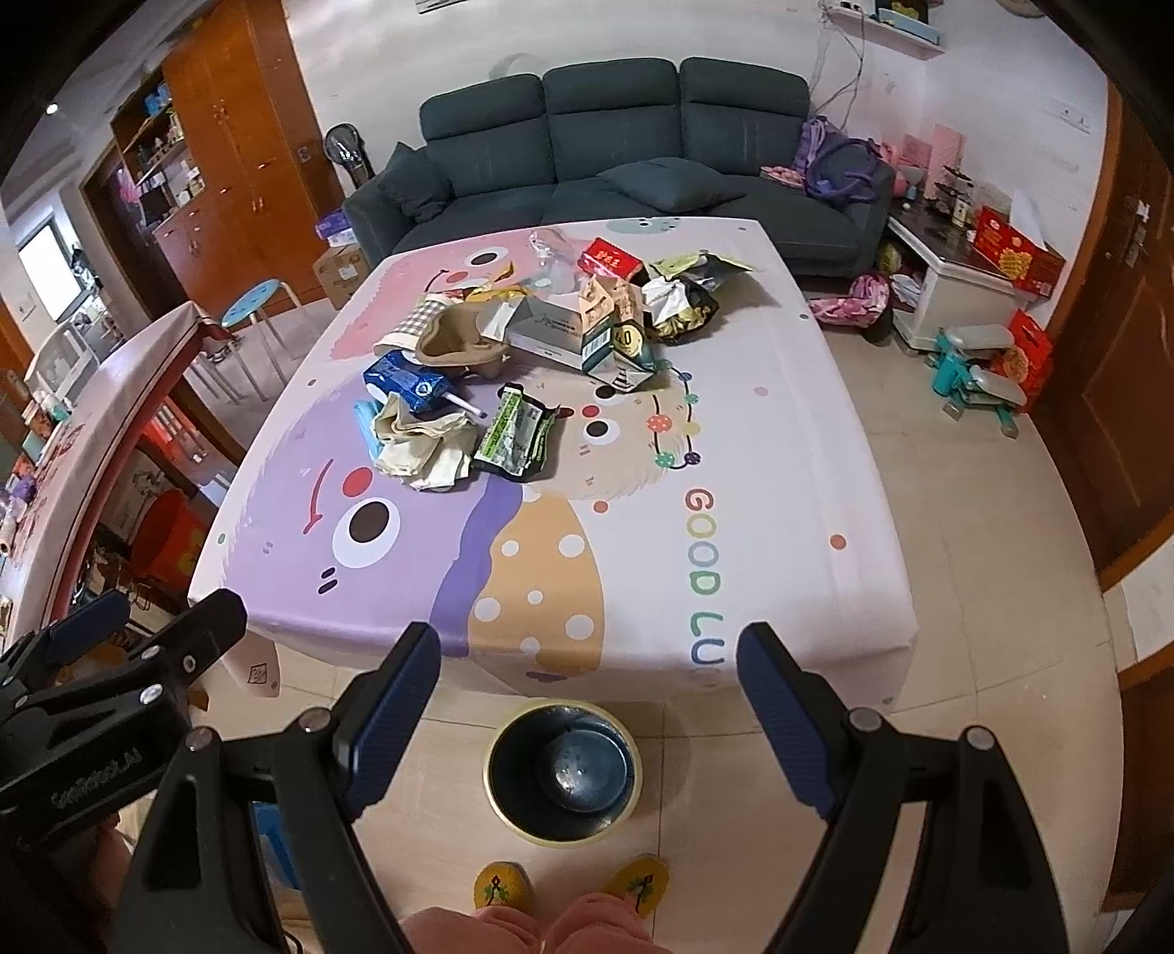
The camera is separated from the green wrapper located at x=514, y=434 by 347 millimeters.
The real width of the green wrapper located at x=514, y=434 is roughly 46 millimeters.
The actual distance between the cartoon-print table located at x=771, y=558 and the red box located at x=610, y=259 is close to 362 millimeters.
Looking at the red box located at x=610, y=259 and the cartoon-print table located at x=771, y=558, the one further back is the red box.
